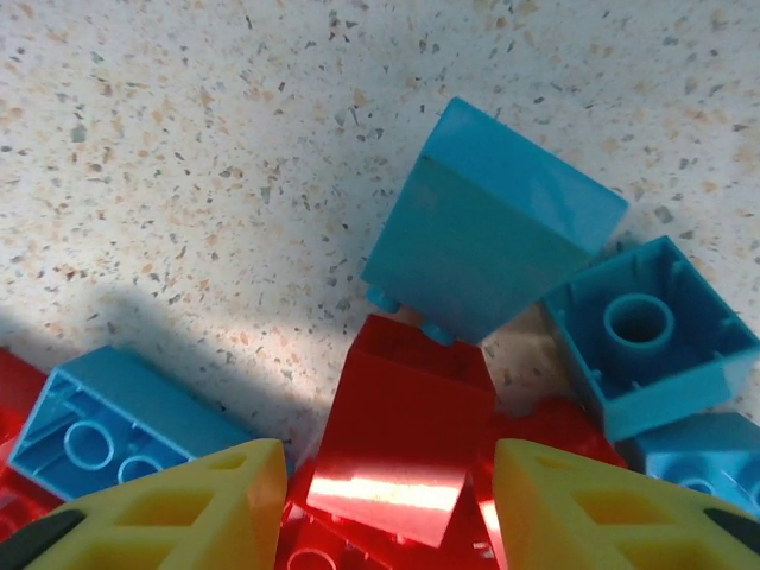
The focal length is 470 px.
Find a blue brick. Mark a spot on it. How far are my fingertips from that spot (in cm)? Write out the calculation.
Where the fingertips would meet: pixel (388, 462), depth ≈ 9.3 cm
Blue brick: pixel (656, 349), depth ≈ 9.6 cm
Forward = object depth - fingertip depth = 9.6 - 9.3 = 0.3 cm
Right of the fingertips ≈ 5.6 cm
Down from the fingertips ≈ -2.2 cm
Distance = √(forward² + right² + down²) = √(0.3² + 5.6² + (-2.2)²) = 6.0 cm
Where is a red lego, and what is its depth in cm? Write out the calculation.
Pixel: (416, 398)
Edge pixels: (373, 527), (433, 343)
Apparent span = √((433 - 373)² + (527 - 343)²) = 194 px
Actual span ≈ 4.2 cm
Distance = focal length · actual span / apparent span = 470 · 4.2 / 194 = 10.2 cm
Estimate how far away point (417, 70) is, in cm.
11.4
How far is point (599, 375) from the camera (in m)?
0.095
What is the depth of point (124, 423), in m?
0.117
